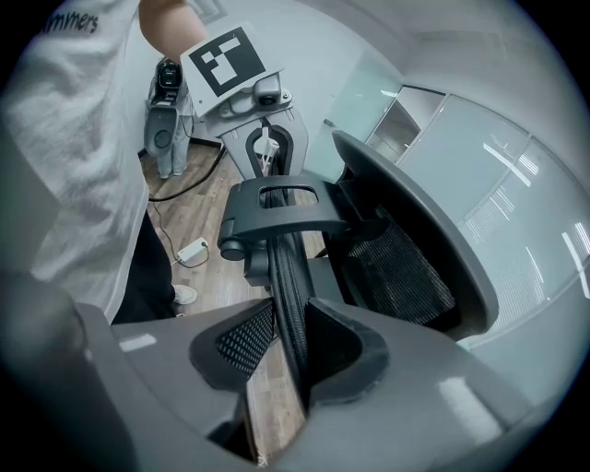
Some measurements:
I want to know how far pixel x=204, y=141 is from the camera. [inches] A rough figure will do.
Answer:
80 in.
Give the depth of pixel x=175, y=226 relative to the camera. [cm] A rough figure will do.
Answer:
Depth: 105 cm.
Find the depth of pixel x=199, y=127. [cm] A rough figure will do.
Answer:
I'd say 183 cm.
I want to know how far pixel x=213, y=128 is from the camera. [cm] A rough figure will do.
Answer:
Depth: 12 cm.
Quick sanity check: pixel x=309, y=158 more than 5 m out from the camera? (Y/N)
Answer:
N
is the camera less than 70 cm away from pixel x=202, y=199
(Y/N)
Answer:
N
